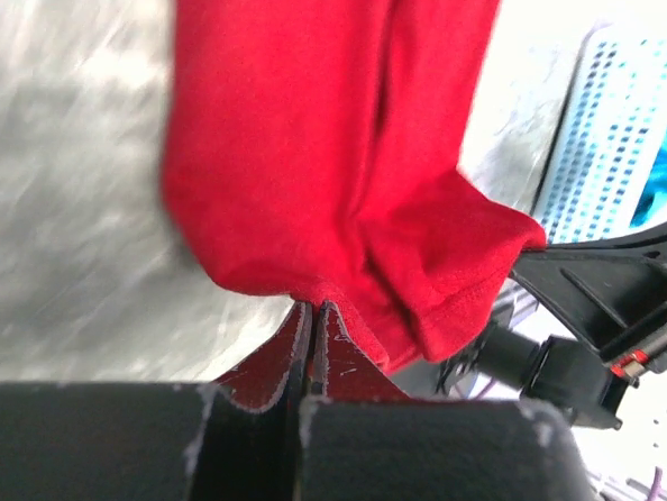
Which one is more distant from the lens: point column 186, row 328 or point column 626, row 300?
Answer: I'd go with point column 626, row 300.
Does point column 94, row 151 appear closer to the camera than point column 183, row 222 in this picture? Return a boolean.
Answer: True
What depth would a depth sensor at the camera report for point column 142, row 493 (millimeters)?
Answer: Approximately 29 mm.
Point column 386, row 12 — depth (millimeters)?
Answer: It's roughly 210 mm from the lens.
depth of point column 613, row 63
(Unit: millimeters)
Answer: Close to 465 mm.
